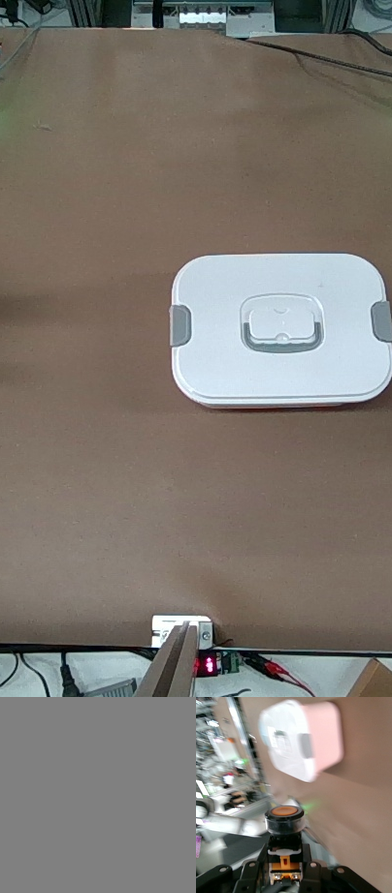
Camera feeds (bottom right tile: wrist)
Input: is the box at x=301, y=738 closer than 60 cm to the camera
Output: yes
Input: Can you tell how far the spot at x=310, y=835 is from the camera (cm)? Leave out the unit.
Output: 112.7
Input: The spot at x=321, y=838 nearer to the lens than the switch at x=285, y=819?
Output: no
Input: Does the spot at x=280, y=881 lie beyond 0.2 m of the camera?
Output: no
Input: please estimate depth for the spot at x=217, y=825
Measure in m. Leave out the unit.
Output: 0.891
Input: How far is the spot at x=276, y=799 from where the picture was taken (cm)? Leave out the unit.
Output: 159.4
